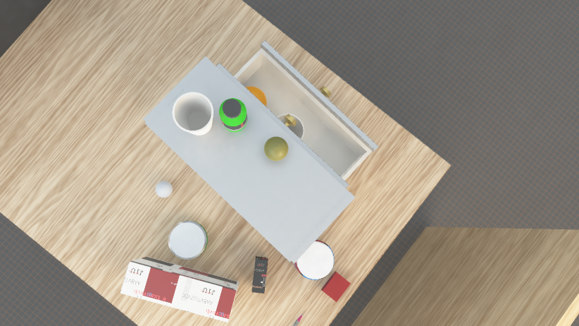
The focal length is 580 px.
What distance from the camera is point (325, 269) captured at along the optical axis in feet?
3.914

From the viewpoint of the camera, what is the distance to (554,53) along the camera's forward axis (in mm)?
2344

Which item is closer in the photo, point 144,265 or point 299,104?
point 144,265

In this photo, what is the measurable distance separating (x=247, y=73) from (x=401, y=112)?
1.152 meters

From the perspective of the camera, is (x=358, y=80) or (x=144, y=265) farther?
(x=358, y=80)

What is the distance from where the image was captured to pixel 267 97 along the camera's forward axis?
1321 millimetres

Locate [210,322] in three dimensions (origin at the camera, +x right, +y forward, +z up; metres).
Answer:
(-0.177, 1.279, -0.355)

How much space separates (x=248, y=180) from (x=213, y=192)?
30.9 centimetres

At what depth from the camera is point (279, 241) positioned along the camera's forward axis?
3.316ft

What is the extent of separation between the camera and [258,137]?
1.028m

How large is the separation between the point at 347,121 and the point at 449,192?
3.920ft

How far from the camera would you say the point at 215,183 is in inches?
39.99

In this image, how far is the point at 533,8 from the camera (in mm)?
2360

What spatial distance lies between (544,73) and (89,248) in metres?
1.896

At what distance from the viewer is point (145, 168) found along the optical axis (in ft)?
4.287

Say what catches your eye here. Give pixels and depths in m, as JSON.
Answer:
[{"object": "cup", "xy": [193, 113], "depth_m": 1.023}, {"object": "can", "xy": [187, 240], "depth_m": 1.260}, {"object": "jar", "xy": [315, 261], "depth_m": 1.194}, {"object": "block", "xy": [335, 286], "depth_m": 1.272}]

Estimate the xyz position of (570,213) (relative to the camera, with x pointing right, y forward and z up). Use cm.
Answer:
(110.6, 227.9, -19.8)

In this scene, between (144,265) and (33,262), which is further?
(33,262)
